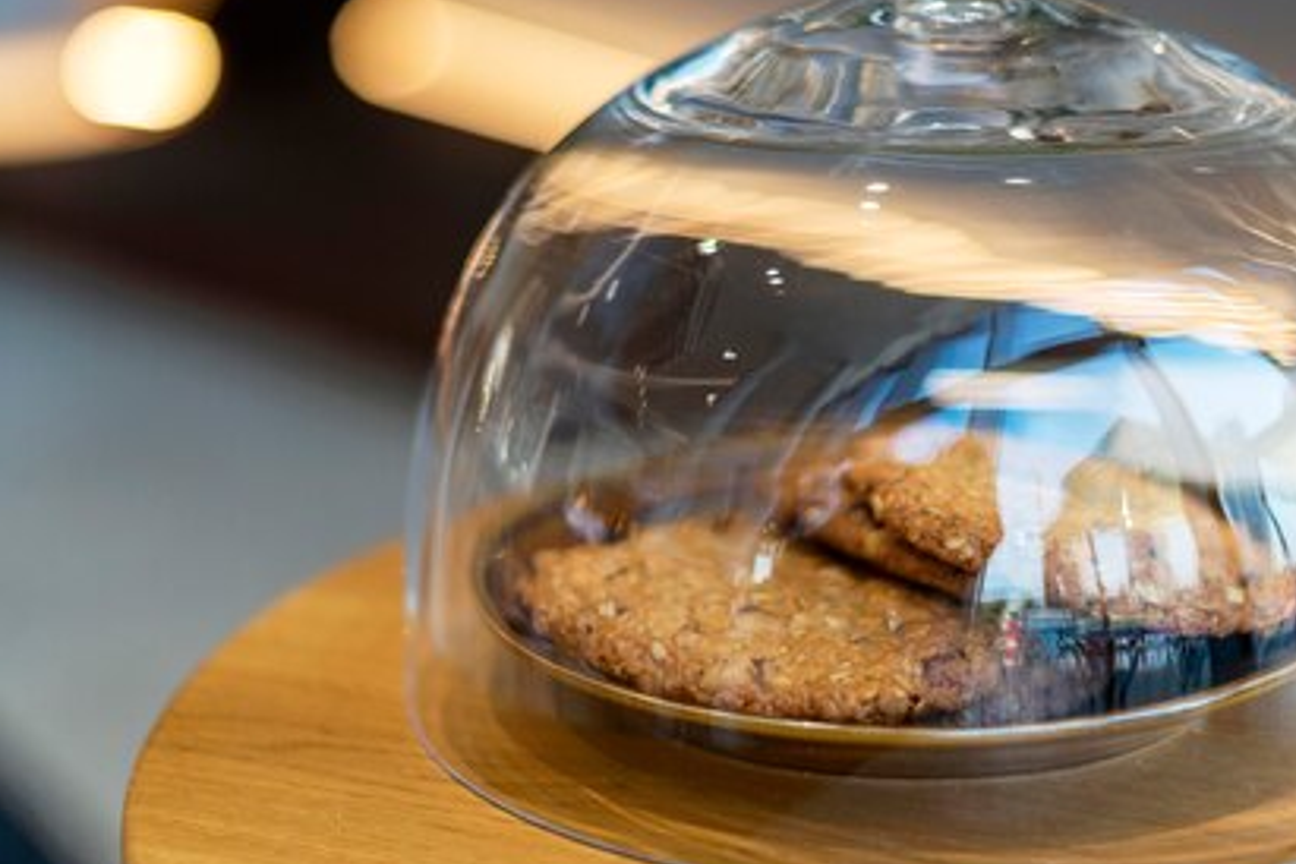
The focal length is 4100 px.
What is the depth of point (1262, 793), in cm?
84.6
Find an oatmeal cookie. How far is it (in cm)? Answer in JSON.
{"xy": [761, 629], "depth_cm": 84.2}
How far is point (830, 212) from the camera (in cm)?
85.6
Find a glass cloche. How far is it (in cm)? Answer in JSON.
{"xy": [957, 449], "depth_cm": 83.9}
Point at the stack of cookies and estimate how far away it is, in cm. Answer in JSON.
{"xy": [890, 588], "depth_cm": 85.0}
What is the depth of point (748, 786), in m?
0.851
